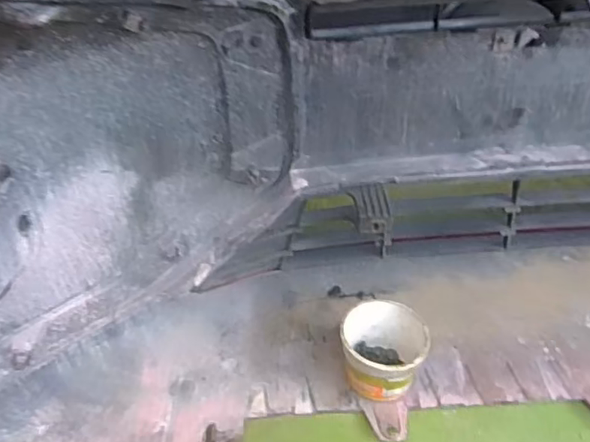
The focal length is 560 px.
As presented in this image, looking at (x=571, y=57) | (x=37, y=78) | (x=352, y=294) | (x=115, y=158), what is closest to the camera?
(x=37, y=78)

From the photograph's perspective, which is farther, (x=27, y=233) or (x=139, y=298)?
(x=139, y=298)

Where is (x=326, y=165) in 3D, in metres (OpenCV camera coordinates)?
(0.037, -0.066, 0.660)

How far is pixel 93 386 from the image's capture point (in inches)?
26.23

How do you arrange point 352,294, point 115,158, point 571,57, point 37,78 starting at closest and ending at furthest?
point 37,78
point 115,158
point 571,57
point 352,294

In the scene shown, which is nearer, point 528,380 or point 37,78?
point 37,78

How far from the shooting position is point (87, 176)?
1.819 ft

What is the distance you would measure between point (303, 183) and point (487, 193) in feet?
0.741

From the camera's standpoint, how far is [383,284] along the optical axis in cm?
75.1

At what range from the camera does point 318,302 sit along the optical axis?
2.437 ft

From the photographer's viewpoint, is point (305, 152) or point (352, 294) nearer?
point (305, 152)

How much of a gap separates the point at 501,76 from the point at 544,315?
1.023 feet

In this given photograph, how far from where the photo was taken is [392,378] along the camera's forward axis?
0.576 m

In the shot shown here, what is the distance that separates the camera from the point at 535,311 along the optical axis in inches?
28.50

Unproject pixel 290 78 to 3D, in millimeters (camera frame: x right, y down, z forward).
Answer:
(-4, -153, 600)

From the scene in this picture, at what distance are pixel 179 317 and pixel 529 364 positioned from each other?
1.433 ft

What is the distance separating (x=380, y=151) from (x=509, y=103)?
161mm

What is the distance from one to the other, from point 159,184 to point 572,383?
1.713 feet

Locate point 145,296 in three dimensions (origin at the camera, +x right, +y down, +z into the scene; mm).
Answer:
(-173, 88, 645)

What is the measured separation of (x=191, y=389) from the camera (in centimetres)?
65.9

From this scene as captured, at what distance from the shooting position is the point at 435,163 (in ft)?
2.171

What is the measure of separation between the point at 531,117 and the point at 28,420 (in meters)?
0.687

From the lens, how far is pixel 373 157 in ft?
2.175
